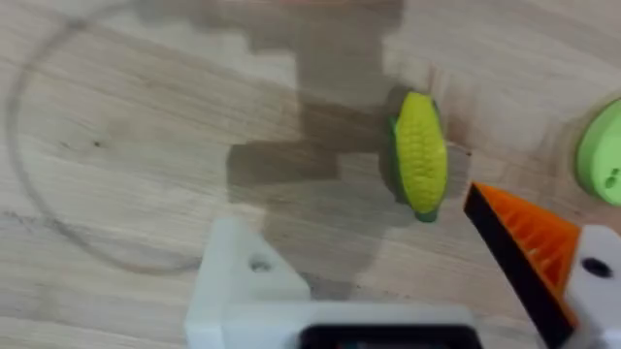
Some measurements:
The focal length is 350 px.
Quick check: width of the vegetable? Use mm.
Somewhere near 34 mm.

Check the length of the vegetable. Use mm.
I'd put the vegetable at 93 mm.

